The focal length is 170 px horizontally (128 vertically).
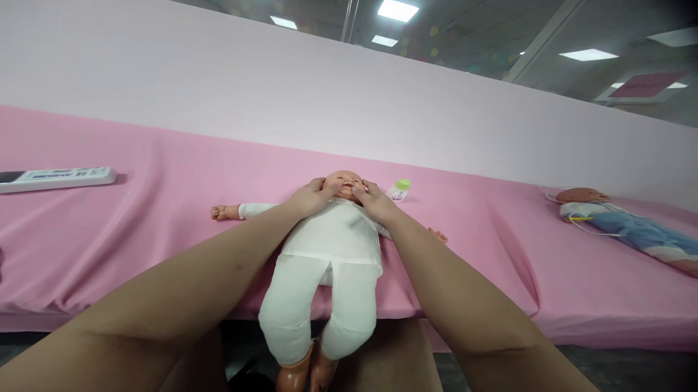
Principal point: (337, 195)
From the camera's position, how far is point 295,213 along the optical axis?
11.72 inches

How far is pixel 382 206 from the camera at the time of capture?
32.9 cm

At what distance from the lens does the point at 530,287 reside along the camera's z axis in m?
0.34

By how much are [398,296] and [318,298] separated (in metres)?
0.13

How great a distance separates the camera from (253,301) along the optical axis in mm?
235

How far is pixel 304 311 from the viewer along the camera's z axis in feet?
0.69

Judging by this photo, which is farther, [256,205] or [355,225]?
[256,205]

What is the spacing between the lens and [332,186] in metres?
0.35

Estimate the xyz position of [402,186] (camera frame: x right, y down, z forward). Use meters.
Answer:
(0.184, -0.032, 0.490)

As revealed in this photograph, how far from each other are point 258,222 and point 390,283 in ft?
0.83

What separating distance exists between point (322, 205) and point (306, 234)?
0.08m

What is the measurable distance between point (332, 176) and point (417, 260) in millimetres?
285

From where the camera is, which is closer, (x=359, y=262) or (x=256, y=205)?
(x=359, y=262)

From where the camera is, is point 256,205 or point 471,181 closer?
point 256,205

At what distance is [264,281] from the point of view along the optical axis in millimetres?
247

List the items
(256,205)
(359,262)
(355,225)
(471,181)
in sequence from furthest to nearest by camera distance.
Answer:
(471,181) > (256,205) > (355,225) > (359,262)

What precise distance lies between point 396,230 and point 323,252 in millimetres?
139

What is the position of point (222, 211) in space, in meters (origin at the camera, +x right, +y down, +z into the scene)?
(-0.232, 0.042, 0.352)

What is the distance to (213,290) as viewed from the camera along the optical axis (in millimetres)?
201

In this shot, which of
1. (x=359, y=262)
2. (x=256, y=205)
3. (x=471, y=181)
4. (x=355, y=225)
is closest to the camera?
(x=359, y=262)

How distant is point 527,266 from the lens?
376 mm

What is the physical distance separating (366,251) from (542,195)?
1.14 m

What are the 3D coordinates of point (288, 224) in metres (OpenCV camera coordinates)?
(-0.083, 0.066, 0.295)
